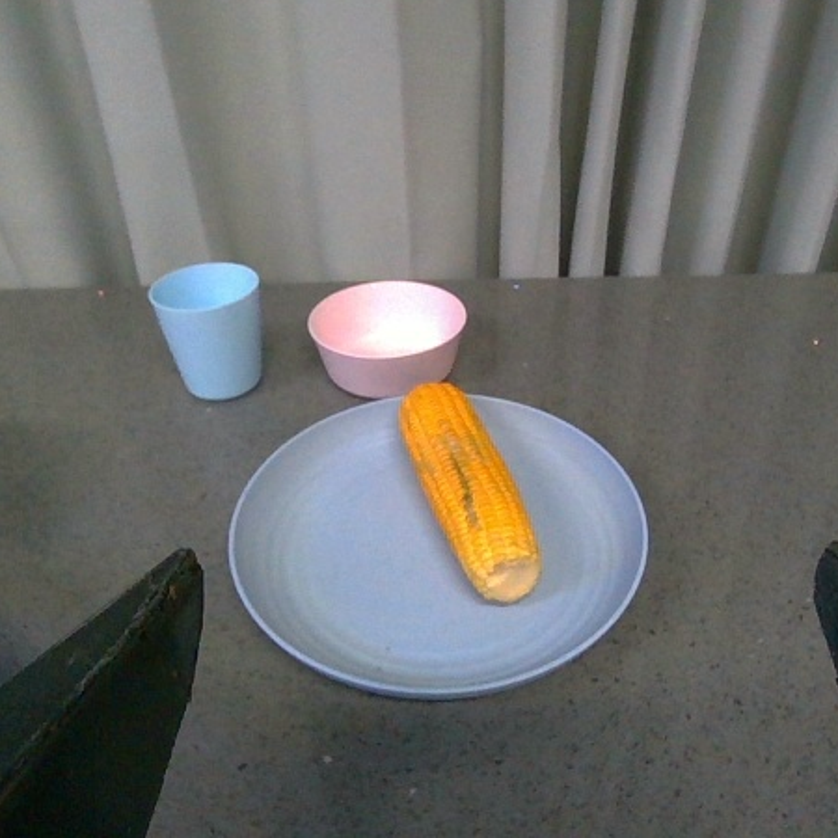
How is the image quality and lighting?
The photo is somewhat grainy and dimly lit, but the main objects are clear enough to make out.

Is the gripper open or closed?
The gripper is open, with its dark fingers wide apart at the left and right edges.

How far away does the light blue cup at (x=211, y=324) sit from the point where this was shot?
The camera is 502 mm from the light blue cup at (x=211, y=324).

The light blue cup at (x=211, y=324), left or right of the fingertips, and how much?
From here, 168 mm to the left.

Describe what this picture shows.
An ear of yellow corn lies on a round blue-grey plate on a speckled grey tabletop, with a light blue cup and a pink bowl behind it and pale curtains in the background.

